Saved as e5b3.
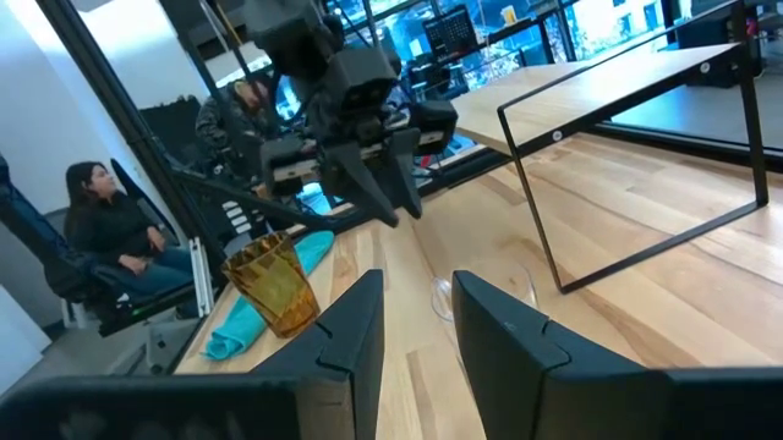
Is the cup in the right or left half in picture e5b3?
left
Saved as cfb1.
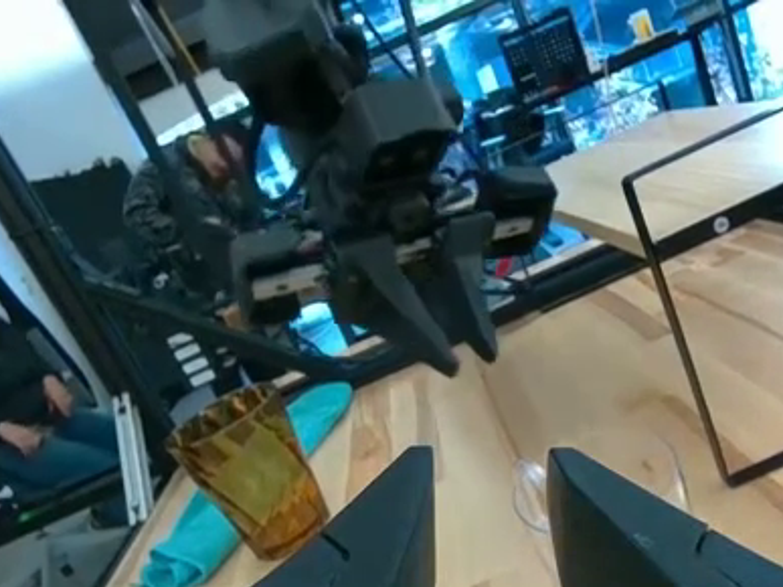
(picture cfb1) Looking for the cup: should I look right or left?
left
